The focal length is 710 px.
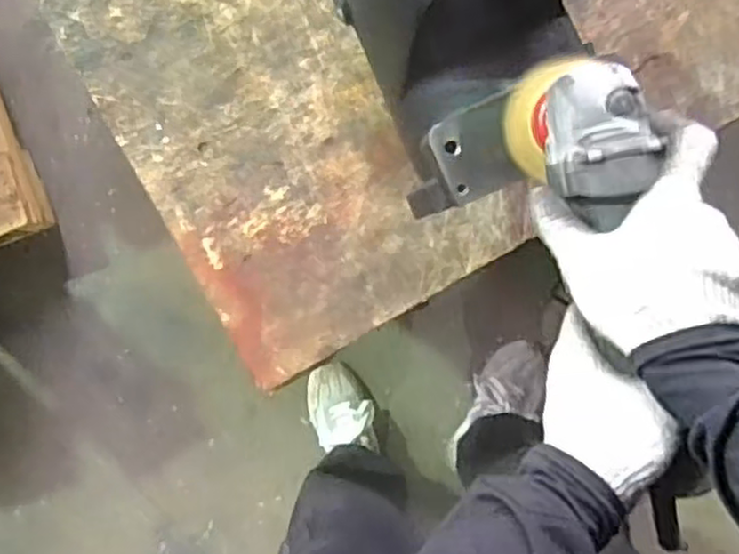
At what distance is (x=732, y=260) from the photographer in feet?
1.412

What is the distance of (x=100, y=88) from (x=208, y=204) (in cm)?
18.7

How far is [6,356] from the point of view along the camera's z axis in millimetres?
1278

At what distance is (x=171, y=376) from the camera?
4.390 feet

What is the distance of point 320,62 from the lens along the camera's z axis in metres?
0.796

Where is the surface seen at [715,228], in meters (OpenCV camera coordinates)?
(0.193, -0.030, 0.432)

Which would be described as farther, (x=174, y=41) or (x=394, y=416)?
(x=394, y=416)

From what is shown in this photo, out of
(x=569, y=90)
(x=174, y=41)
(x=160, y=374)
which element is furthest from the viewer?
(x=160, y=374)

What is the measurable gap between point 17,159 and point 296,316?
0.688 meters

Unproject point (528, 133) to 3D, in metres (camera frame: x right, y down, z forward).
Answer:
(0.116, -0.108, 0.543)

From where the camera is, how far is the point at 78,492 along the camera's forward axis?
4.378ft

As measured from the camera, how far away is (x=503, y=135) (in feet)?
1.818

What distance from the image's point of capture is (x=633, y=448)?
0.429m

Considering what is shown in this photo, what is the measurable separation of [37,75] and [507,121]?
3.442ft

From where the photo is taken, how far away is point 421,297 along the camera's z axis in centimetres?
82.3

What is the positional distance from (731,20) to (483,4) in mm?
419

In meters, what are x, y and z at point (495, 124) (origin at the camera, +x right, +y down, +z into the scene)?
(0.094, -0.119, 0.554)

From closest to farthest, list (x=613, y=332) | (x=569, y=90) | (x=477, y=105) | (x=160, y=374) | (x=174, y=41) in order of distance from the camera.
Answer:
(x=613, y=332) < (x=569, y=90) < (x=477, y=105) < (x=174, y=41) < (x=160, y=374)

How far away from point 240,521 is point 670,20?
1.076 m

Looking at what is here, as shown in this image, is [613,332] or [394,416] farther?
[394,416]

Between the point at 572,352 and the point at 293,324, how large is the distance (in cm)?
40.2

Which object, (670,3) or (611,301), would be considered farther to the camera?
(670,3)

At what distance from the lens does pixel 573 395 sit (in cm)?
46.8
